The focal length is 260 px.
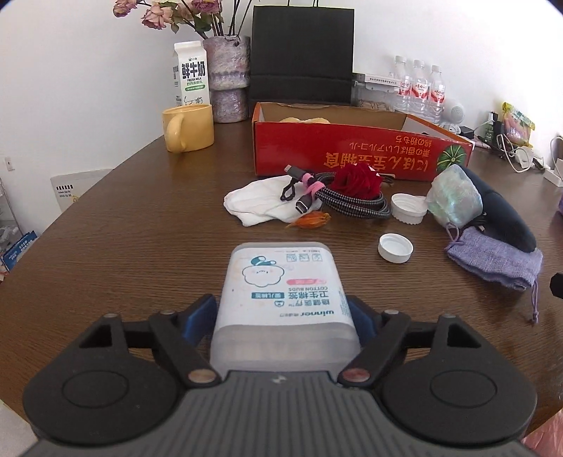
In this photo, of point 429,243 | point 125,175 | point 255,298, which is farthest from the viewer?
point 125,175

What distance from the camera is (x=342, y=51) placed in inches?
20.34

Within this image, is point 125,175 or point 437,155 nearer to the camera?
point 437,155

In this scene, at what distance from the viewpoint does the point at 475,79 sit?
0.580 metres

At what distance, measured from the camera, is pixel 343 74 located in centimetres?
55.2

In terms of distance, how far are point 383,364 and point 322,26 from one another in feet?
2.277

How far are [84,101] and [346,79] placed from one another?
897 mm

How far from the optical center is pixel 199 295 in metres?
0.173

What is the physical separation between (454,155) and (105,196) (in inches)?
19.83

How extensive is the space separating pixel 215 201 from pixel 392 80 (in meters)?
0.535

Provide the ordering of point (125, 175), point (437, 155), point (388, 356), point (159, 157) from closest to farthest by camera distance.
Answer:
point (388, 356)
point (437, 155)
point (125, 175)
point (159, 157)

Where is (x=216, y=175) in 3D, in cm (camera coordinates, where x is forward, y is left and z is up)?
(34.4, 8.5, 8.1)

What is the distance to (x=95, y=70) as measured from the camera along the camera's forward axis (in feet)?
2.002

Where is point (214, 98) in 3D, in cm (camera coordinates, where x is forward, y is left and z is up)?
(61.2, 17.1, 36.0)

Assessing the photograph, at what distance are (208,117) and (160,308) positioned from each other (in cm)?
38.0

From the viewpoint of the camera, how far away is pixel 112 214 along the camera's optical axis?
0.264m

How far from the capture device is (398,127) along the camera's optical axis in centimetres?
50.3

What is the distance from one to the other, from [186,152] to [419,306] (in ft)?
1.403

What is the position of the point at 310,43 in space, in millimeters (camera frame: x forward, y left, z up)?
(516, -74, 469)

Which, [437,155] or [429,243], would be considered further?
[437,155]

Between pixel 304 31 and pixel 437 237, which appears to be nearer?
pixel 437 237

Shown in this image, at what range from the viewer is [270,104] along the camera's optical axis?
0.473 m

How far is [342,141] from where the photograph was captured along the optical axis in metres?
0.302
